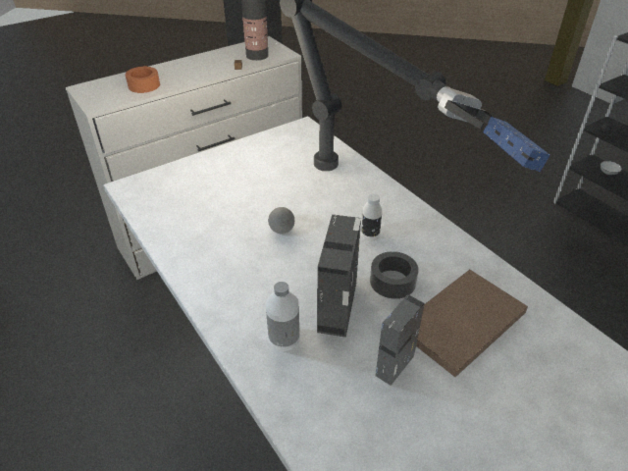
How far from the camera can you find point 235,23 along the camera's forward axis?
255.9 cm

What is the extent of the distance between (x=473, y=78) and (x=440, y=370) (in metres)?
3.061

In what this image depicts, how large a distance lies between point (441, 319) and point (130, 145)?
1.277 m

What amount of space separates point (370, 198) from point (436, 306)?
0.313 meters

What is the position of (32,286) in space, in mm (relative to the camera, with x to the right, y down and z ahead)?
(-1168, 210, 2253)

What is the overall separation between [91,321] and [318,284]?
1.369 meters

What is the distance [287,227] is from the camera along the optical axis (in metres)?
1.398

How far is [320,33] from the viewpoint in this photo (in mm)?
4329

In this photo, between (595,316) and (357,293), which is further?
(595,316)

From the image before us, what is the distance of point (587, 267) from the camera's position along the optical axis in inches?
91.96

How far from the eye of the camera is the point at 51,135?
124.17 inches

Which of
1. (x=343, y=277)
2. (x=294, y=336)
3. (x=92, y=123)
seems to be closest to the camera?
(x=343, y=277)

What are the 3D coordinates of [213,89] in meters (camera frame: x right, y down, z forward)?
(-0.367, -0.531, 1.977)

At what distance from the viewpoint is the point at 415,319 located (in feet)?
3.365

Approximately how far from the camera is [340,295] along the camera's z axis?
1095 millimetres

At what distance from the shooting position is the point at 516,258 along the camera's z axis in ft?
7.799

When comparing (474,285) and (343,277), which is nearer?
(343,277)
